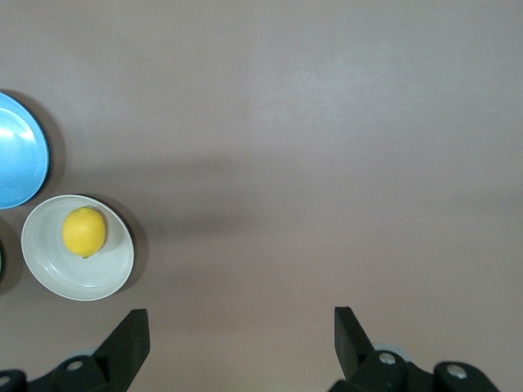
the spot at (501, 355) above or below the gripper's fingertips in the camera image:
below
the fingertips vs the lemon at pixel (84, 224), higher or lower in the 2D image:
lower
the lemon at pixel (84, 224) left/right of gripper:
left
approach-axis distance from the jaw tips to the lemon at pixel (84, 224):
35.1 cm
